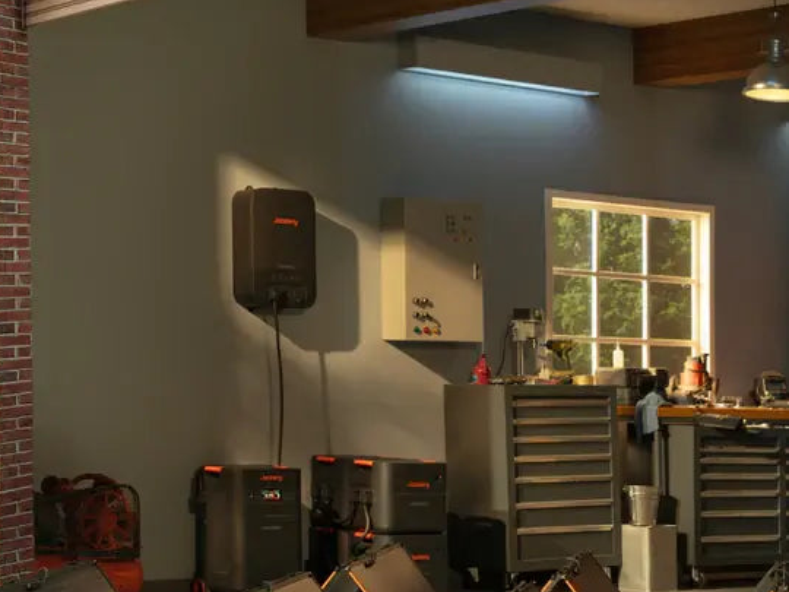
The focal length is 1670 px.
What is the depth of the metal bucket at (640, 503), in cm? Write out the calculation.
Endpoints: (642, 485), (642, 527)
True size ~ 23.3 cm
Apparent size = 527 - 485 = 42 px
Distance = focal length * true size / apparent size = 1670 * 23.3 / 42 = 926.5 cm
